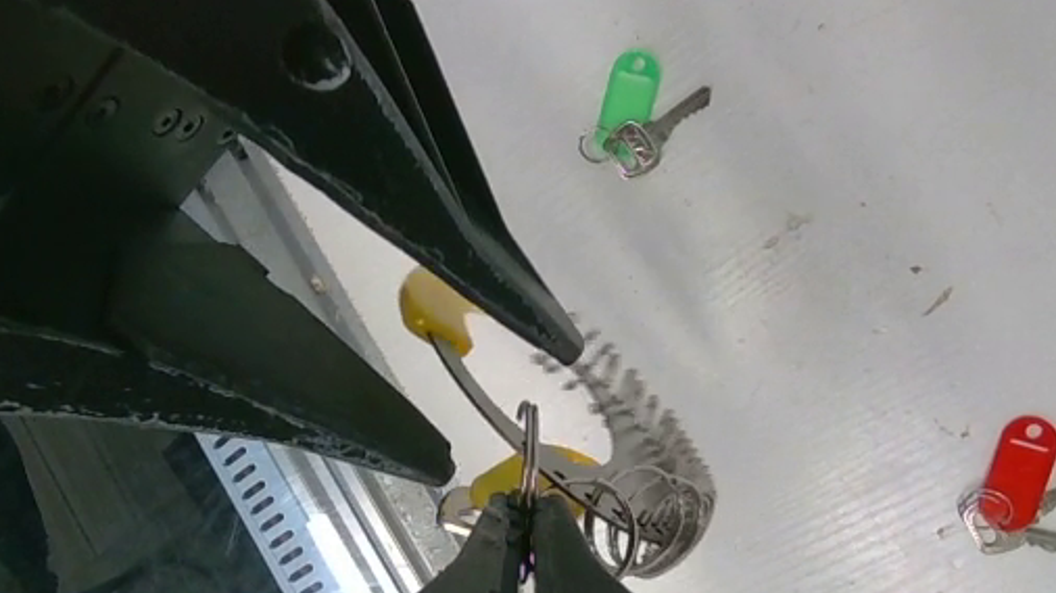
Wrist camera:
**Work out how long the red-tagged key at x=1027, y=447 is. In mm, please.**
about 48 millimeters

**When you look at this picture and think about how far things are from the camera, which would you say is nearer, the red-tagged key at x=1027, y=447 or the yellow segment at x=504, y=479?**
the yellow segment

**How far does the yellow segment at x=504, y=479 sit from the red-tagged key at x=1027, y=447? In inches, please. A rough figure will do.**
about 11 inches

